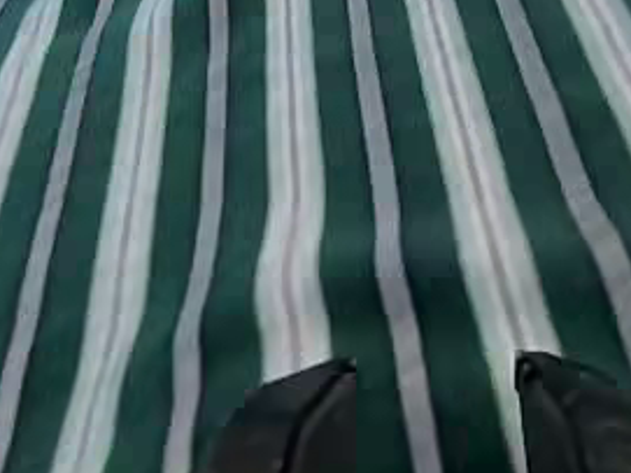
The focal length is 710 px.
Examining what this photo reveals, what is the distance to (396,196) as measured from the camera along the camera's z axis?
0.15 meters

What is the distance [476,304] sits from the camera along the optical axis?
128mm

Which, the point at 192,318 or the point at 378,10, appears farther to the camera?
the point at 378,10

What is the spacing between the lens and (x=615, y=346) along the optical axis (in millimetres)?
115

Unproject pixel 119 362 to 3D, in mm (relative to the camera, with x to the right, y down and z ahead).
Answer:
(-37, 25, 147)

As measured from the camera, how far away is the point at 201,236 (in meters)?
0.16

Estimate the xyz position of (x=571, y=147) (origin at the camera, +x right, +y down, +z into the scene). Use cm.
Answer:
(5.5, -2.0, 14.8)

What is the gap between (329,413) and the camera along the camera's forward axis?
8.0cm

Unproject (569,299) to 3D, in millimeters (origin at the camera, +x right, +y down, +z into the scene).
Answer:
(46, 11, 123)

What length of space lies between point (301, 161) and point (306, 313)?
4.3cm

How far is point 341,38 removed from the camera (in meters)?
0.19

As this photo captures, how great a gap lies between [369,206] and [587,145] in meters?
0.05

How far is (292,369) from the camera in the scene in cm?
13.2

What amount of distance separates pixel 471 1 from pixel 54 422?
0.14 meters

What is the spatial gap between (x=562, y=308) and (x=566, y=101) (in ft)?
0.19

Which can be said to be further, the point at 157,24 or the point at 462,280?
the point at 157,24

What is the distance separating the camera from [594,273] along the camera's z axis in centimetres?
12.4

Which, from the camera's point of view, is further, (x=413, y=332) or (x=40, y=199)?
(x=40, y=199)

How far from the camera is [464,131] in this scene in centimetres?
15.9

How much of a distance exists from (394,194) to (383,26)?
2.38 inches

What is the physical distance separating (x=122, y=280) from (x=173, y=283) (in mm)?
12
